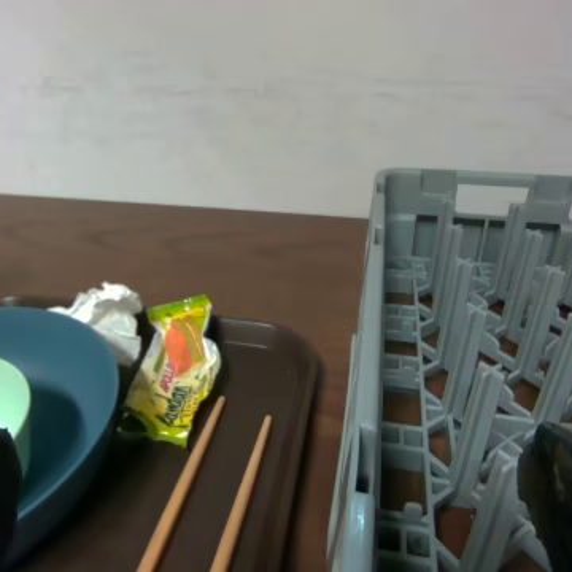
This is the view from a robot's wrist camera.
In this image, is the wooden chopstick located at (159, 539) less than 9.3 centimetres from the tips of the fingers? nope
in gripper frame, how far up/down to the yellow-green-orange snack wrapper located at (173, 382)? It's 13.6 centimetres down in the gripper's frame.
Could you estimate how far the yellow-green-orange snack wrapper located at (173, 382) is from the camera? That's 35.2 centimetres.
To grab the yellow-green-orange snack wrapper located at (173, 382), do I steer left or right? My answer: left.
